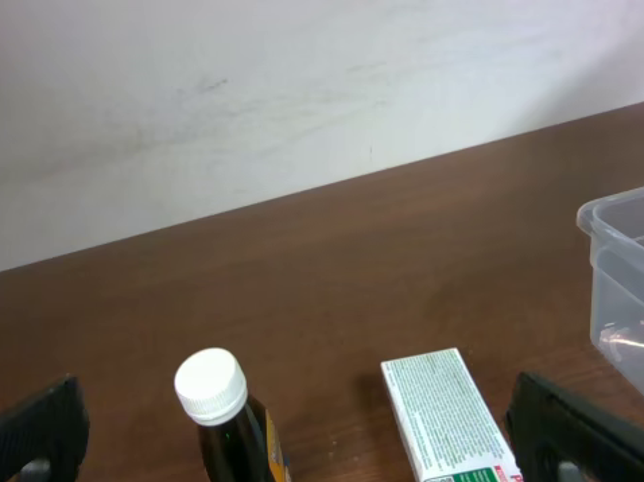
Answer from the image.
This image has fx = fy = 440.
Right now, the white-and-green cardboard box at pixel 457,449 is 17.4 centimeters from the gripper tips.
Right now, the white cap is 8.8 centimeters from the gripper tips.
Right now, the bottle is 10.5 centimeters from the gripper tips.
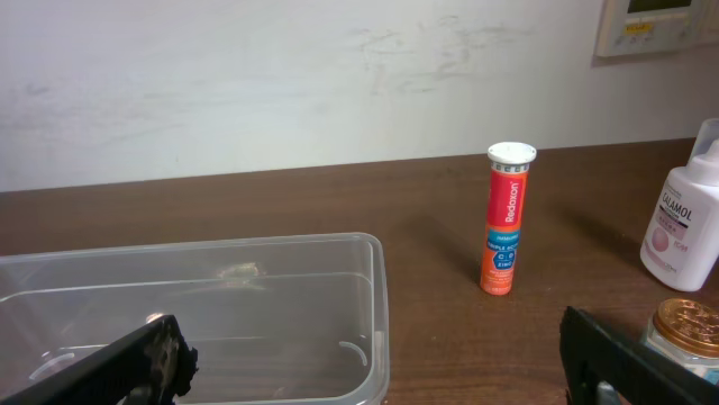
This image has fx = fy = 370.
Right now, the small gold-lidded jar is 24.6 centimeters from the gripper tips.
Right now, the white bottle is 34.0 centimeters from the gripper tips.
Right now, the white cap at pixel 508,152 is 22.6 centimeters from the gripper tips.
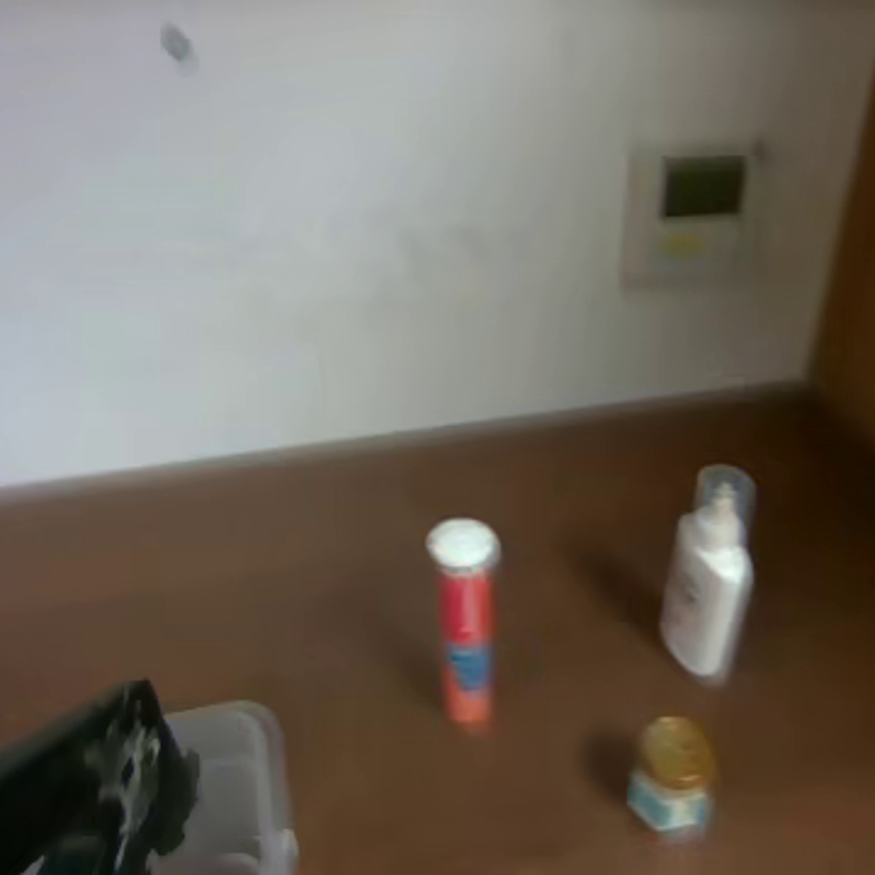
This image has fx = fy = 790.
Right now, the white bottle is 39.3 centimeters from the gripper tips.
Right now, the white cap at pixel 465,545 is 31.6 centimeters from the gripper tips.
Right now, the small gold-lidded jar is 34.5 centimeters from the gripper tips.
